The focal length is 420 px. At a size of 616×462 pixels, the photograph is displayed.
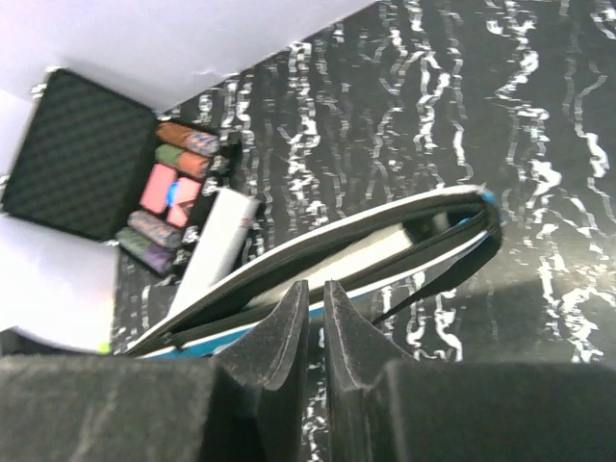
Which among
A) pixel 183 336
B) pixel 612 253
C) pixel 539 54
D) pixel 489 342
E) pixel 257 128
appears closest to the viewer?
pixel 183 336

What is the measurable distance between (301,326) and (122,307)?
880 mm

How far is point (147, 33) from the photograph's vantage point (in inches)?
28.69

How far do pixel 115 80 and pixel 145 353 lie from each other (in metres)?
0.698

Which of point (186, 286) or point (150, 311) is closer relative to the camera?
point (186, 286)

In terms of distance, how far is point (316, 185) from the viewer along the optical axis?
0.653 meters

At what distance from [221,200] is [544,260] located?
0.468m

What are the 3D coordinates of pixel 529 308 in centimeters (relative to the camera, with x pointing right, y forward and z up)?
(24.5, 44.8, -8.5)

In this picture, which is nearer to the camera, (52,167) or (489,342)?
(489,342)

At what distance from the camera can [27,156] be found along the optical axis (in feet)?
2.548

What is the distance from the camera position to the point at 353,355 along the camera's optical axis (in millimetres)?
80

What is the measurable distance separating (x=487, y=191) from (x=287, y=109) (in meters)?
0.376

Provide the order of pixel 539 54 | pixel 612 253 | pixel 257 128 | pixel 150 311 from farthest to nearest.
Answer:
pixel 150 311 → pixel 257 128 → pixel 539 54 → pixel 612 253

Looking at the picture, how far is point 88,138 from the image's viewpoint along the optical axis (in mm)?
824

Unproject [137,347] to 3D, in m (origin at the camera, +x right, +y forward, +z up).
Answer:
(-0.136, 0.332, -0.093)

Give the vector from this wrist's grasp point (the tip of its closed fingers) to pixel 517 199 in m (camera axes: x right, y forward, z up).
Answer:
(0.243, 0.330, 0.058)

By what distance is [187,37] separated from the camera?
0.739 m

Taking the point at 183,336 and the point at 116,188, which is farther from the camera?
the point at 116,188

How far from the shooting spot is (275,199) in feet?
2.281

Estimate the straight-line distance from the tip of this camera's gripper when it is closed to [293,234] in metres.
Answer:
0.513

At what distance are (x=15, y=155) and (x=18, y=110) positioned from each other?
6.29 inches

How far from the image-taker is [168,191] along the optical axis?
825mm

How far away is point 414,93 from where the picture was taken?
0.587 meters

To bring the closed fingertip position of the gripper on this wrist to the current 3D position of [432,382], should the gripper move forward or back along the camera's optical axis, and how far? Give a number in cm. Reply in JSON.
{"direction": "back", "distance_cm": 11.7}

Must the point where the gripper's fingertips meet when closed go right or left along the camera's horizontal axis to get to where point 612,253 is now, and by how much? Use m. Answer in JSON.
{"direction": "right", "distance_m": 0.311}

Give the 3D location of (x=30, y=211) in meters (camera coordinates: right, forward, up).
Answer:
(-0.527, 0.799, 0.037)

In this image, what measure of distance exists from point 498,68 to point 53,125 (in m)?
0.766
